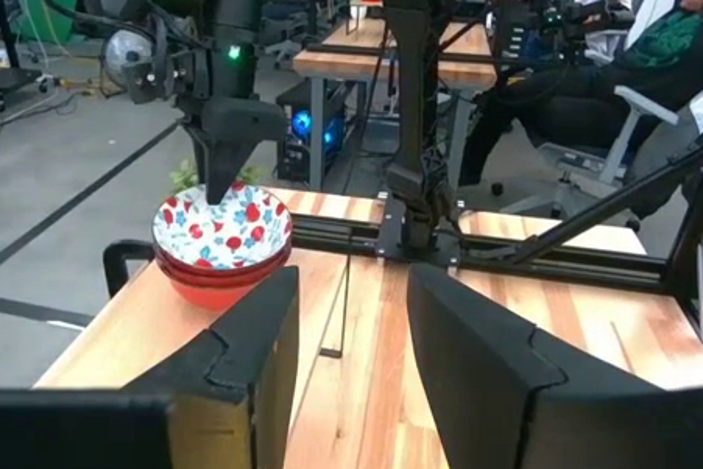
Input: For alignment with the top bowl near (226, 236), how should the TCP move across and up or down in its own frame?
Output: left: 0.092 m, down: 0.138 m
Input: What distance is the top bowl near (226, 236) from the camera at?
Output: ~0.478 m
